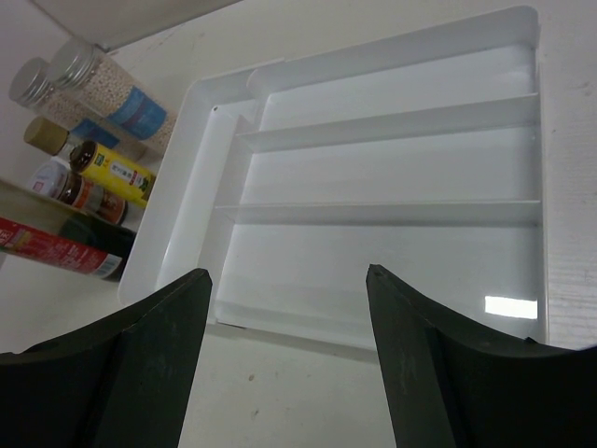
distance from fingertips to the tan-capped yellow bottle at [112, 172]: 30.7 centimetres
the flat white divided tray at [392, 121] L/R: Right
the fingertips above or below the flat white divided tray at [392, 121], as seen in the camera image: Below
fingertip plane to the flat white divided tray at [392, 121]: 18.1 centimetres
